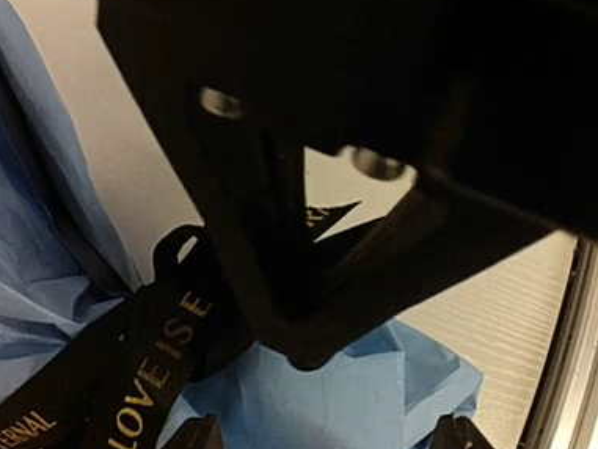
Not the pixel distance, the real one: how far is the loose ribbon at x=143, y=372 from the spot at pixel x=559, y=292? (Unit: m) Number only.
0.201
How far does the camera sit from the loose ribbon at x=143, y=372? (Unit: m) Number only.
0.161
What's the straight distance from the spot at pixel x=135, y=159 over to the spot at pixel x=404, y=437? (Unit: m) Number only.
0.196
